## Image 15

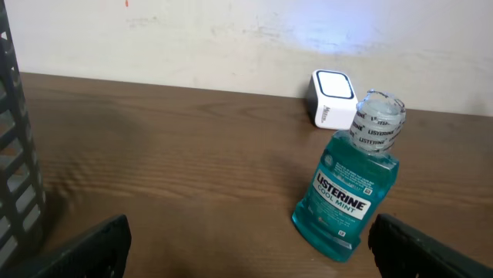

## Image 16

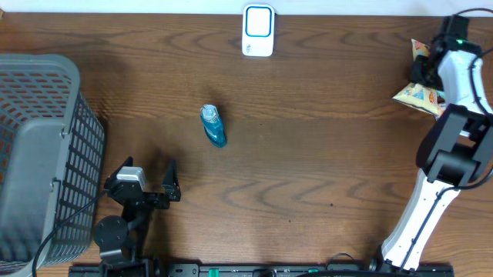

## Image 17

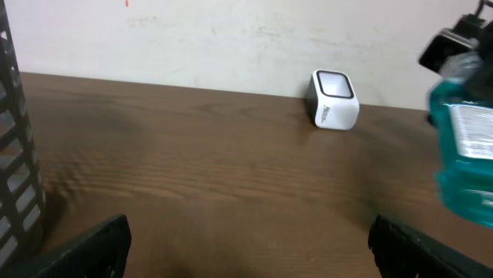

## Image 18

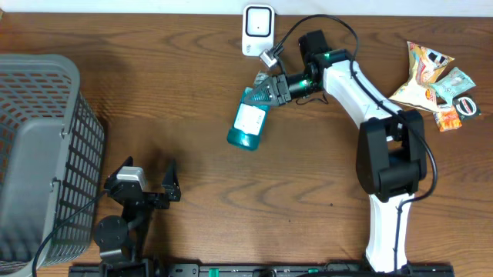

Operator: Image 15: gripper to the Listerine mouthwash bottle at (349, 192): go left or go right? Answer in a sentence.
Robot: That's right.
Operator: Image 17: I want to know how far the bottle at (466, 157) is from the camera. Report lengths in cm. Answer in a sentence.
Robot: The depth is 18.8 cm.
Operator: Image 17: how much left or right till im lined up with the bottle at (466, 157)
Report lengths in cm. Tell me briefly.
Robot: 16.7 cm to the right, roughly.
